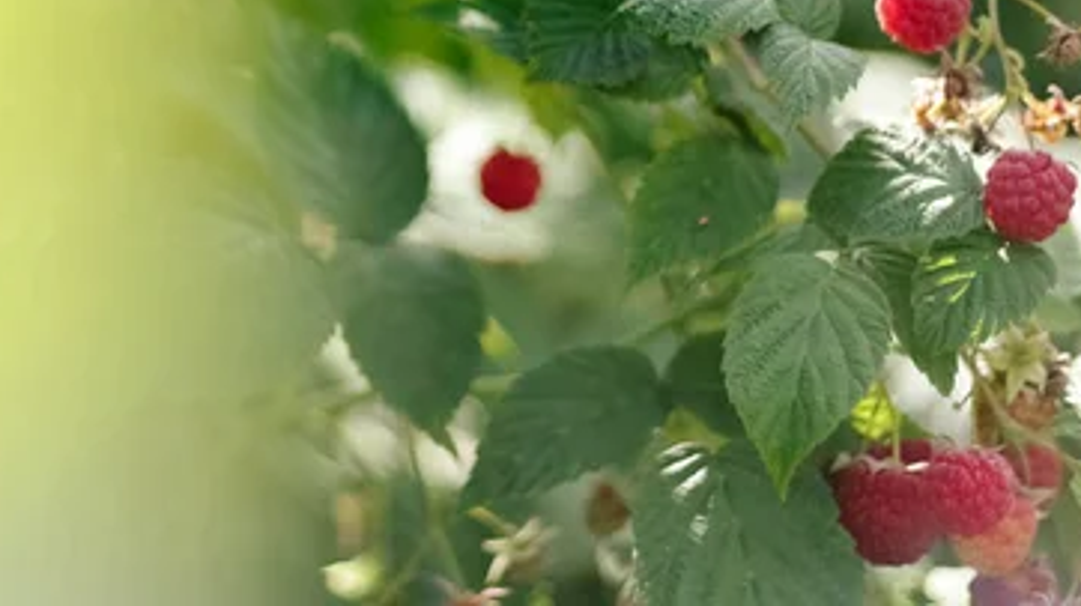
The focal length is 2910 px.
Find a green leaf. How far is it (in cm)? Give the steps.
Position in the image: (801, 353)
Edge pixels: (777, 485), (828, 264)
Size in the image = sqrt((828 - 777)**2 + (485 - 264)**2) = 227 px
Actual size ~ 4.4 cm
Distance = focal length * actual size / size in the image = 2910 * 4.4 / 227 = 56.4 cm
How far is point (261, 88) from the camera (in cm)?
74.5
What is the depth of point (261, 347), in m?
0.656
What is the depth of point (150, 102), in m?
0.747
